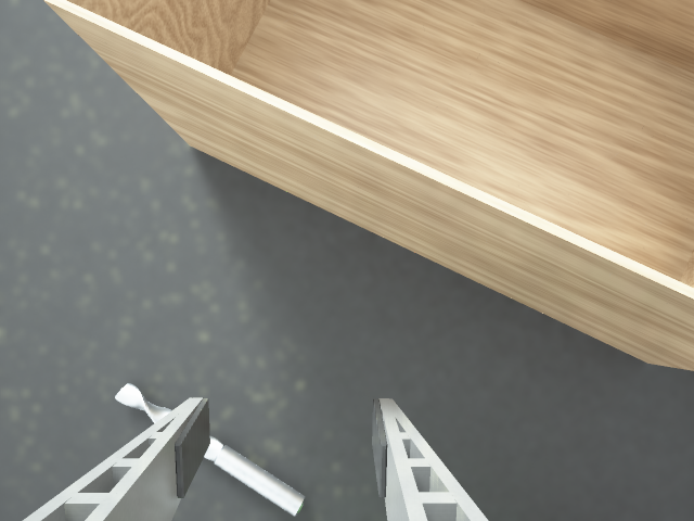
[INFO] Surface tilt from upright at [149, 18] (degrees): 0
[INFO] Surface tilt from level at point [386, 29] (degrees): 0
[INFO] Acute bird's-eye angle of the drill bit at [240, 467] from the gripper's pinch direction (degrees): 31
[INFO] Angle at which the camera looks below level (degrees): 83
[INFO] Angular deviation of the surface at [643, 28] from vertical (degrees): 0
